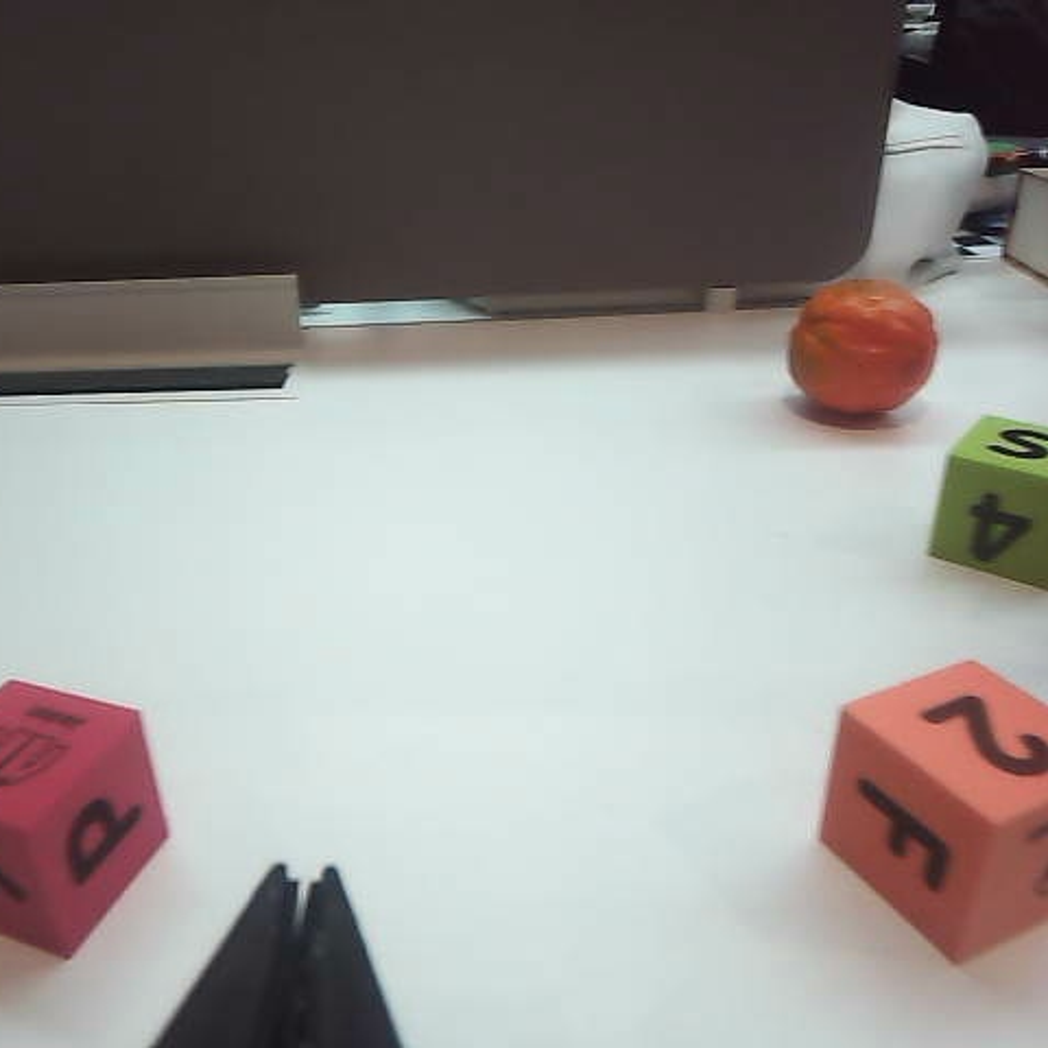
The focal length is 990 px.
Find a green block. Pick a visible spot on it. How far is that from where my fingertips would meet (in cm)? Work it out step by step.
Where the fingertips would meet: at (306, 907), depth ≈ 9.6 cm
Green block: at (1011, 498), depth ≈ 40.5 cm
Forward = object depth - fingertip depth = 40.5 - 9.6 = 30.9 cm
Right of the fingertips ≈ 25.8 cm
Down from the fingertips ≈ -4.6 cm
Straight-line distance = √(forward² + right² + down²) = √(30.9² + 25.8² + (-4.6)²) = 40.5 cm
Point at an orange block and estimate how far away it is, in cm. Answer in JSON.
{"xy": [963, 808], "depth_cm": 24.7}
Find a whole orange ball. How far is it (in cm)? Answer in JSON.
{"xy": [863, 350], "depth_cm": 53.6}
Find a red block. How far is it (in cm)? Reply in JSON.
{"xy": [33, 813], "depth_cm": 26.2}
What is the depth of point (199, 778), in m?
0.344
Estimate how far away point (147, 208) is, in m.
0.737
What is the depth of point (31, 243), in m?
0.758
